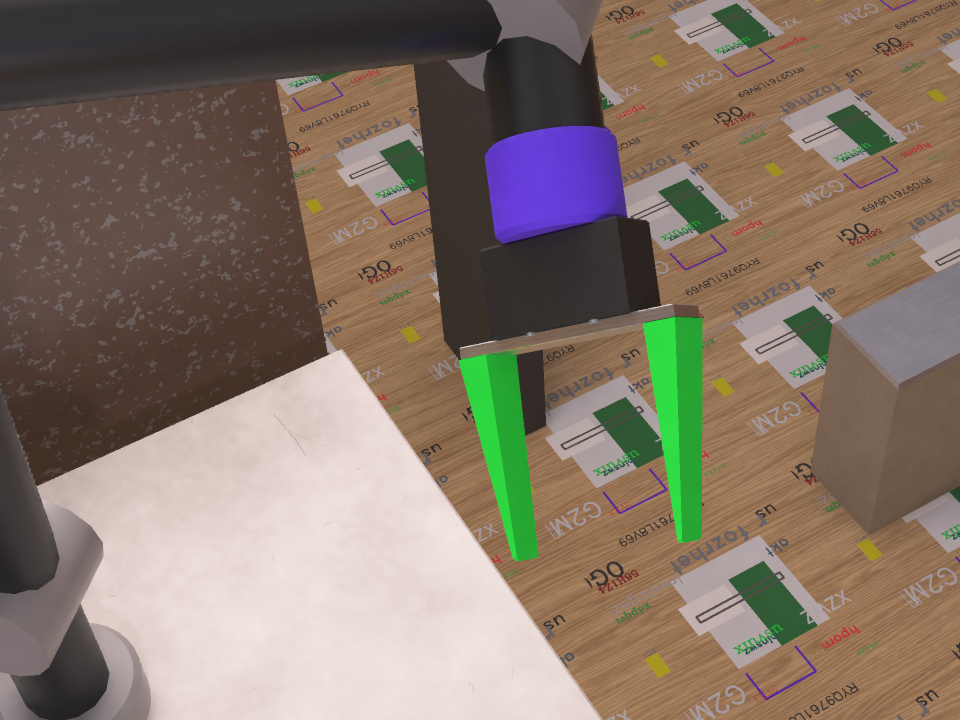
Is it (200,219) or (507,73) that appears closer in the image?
(507,73)

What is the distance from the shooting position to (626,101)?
2719 millimetres

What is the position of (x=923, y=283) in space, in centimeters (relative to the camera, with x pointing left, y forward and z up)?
(-53.6, 201.0, 9.3)

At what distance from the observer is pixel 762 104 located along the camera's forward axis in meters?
2.69

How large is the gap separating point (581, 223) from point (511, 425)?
103 millimetres

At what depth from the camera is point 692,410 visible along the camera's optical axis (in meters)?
0.72

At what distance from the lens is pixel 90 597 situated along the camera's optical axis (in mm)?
1068

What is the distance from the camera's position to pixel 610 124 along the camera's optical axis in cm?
268.4

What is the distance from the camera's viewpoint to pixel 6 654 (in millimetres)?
894

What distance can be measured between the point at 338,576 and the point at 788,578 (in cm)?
114.1

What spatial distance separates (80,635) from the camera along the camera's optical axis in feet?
3.07

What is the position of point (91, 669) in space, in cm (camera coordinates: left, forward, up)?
(22.4, 95.8, -17.8)

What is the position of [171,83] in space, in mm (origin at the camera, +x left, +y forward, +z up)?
(127, 682, 113)

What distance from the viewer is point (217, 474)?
1.13 meters

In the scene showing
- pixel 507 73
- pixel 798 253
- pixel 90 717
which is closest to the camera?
pixel 507 73

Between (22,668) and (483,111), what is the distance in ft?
3.59

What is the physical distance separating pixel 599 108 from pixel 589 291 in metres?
0.09

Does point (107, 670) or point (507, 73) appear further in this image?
point (107, 670)

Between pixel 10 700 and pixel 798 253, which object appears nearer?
pixel 10 700

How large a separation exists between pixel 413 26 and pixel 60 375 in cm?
54.9

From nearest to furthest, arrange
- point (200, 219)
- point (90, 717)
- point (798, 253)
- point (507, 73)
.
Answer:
point (507, 73)
point (90, 717)
point (200, 219)
point (798, 253)

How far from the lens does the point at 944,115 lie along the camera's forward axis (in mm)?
2651

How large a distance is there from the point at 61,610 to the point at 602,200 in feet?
1.25
